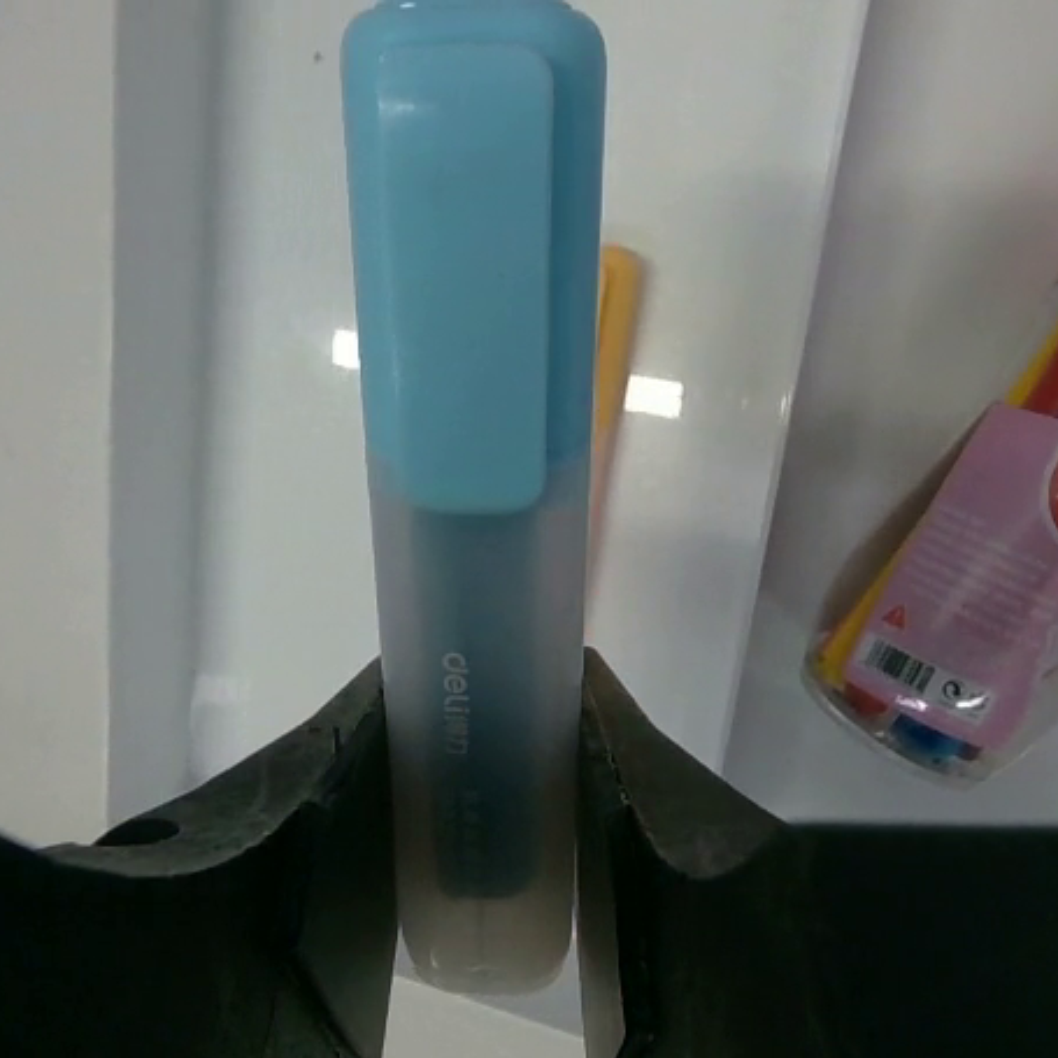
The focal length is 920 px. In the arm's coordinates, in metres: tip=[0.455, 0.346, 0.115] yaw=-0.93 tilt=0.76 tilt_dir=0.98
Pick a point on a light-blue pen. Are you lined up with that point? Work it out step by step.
Light-blue pen: at (473, 98)
Where the gripper would land, going straight down: (613, 574)
Offset right in the image: about 0.022 m (measured parallel to the ground, though from here the point appears left of the landing spot)
Offset up in the image: about 0.067 m
Image right, in the arm's axes = (cos(yaw), sin(yaw)) = (cos(-0.93), sin(-0.93)) = (0.598, -0.802)
Image up, in the arm's axes = (-sin(yaw), cos(yaw)) = (0.802, 0.598)
Move = offset right * image right + offset up * image up = 0.022 * (0.598, -0.802) + 0.067 * (0.802, 0.598) = (0.067, 0.022) m
Target = tip + move = (0.455, 0.346) + (0.067, 0.022) = (0.522, 0.368) m
Distance to move = sqrt(0.067^2 + 0.022^2) = 0.071 m
Lined up (within 0.02 m)? 0.071 >= 0.02, so no
